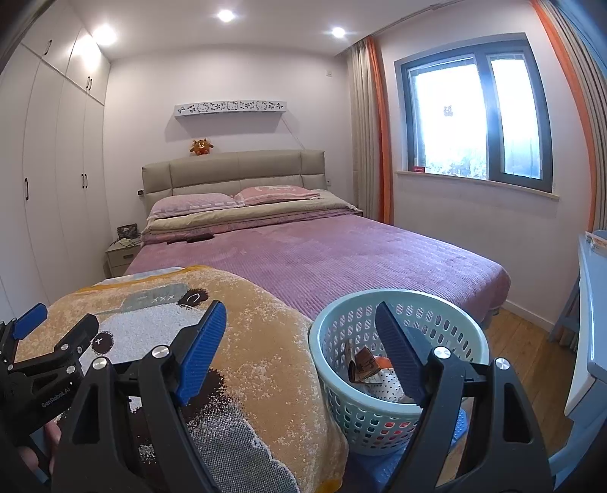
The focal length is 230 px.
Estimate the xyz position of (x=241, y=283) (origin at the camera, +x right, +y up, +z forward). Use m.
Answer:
(-0.108, -0.066, 0.395)

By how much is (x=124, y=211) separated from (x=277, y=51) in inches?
96.16

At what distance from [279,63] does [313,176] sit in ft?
4.778

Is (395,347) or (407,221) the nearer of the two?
(395,347)

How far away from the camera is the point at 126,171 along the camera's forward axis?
5.732 ft

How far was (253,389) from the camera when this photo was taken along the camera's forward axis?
0.196 m

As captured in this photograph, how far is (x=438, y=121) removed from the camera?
1679 millimetres

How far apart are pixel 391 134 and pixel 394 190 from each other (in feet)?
2.010

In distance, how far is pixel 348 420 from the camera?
9.17 inches

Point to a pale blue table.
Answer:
[592, 303]

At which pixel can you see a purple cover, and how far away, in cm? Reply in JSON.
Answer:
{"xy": [341, 258], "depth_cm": 103.1}

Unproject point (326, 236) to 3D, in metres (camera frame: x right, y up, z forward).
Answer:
(0.133, 0.056, 1.366)

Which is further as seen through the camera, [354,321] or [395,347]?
[354,321]

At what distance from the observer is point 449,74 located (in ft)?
4.491

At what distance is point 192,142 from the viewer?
1971 mm

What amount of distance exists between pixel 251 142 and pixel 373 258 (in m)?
1.868

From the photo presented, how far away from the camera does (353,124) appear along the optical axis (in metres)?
2.513

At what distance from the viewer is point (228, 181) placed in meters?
2.054

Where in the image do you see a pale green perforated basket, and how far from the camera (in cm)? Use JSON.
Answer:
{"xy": [402, 303], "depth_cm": 39.7}

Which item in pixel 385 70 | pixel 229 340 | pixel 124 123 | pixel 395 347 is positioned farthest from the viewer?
pixel 385 70
